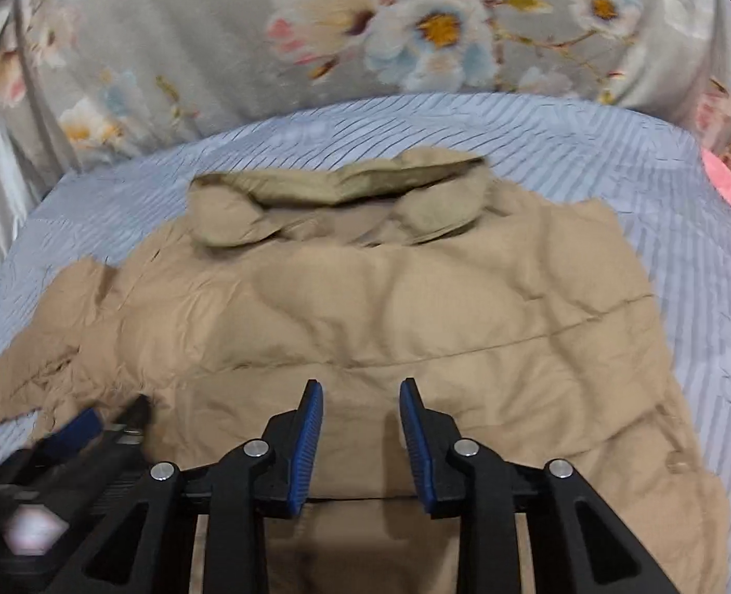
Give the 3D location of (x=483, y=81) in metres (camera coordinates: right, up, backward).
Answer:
(0.201, 0.367, -0.426)

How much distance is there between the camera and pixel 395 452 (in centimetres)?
11.8

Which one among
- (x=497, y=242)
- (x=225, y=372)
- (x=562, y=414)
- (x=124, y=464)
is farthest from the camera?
(x=497, y=242)

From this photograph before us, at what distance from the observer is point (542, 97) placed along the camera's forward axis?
0.41m

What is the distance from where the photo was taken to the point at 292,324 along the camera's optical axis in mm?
175

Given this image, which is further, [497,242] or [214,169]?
[214,169]

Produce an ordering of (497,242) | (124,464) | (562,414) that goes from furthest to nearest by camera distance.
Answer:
(497,242), (562,414), (124,464)

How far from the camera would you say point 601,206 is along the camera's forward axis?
0.20 m

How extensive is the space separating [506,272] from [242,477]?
17.6 cm

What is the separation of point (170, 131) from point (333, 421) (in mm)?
641

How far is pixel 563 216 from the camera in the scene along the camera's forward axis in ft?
0.65

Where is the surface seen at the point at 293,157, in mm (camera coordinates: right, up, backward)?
(-94, 185, -387)

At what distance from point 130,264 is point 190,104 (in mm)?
371

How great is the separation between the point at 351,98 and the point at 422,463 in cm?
54.8

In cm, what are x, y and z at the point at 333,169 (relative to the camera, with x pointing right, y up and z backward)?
(-3.7, 15.0, -35.5)

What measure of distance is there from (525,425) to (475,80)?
1.757 ft

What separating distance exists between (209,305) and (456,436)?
187mm

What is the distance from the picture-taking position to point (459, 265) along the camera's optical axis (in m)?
0.19

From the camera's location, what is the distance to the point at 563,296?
6.33 inches

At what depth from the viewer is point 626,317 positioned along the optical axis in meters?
0.14

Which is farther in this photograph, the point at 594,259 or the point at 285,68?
the point at 285,68

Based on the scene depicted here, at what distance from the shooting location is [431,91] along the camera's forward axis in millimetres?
452
